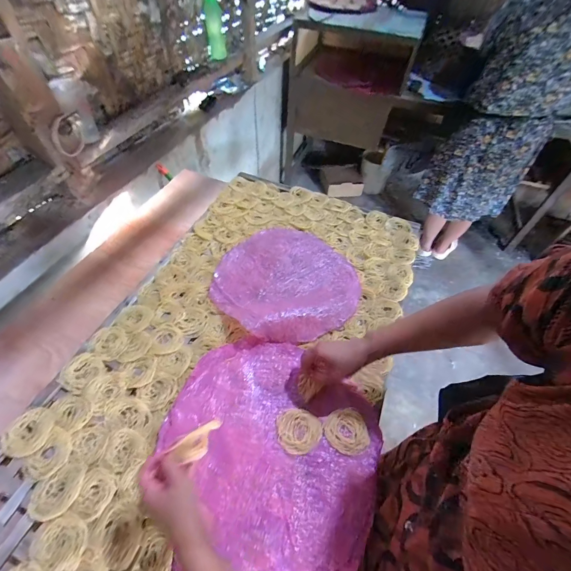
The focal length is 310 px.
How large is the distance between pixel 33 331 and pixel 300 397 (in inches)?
24.02

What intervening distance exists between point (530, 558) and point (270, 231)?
792 mm

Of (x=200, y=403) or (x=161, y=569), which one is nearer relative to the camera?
(x=161, y=569)

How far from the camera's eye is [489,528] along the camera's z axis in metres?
0.236

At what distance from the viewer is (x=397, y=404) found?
1390 millimetres

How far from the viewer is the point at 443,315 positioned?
19.66 inches

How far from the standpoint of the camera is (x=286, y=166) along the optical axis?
2.287 metres

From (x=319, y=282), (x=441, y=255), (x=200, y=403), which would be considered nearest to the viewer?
(x=200, y=403)

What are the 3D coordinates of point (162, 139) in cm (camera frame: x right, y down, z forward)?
(-48.7, -57.8, 123.0)

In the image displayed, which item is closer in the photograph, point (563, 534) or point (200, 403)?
point (563, 534)

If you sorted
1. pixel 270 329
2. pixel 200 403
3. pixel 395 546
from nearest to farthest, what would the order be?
1. pixel 395 546
2. pixel 200 403
3. pixel 270 329

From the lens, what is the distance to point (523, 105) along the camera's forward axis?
120.7 cm

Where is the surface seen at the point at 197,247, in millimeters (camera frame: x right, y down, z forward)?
(-239, -104, 849)

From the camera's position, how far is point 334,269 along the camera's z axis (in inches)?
31.96

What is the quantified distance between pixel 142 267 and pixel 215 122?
2.944 feet

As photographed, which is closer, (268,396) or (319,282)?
(268,396)

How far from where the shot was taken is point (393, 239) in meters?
0.911

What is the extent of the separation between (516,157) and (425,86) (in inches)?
22.59

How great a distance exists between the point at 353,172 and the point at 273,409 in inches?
81.34

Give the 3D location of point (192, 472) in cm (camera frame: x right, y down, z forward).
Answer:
(-15.0, 30.1, 50.0)

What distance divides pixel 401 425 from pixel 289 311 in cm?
98.5

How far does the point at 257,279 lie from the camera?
776mm

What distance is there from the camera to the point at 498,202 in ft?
5.390
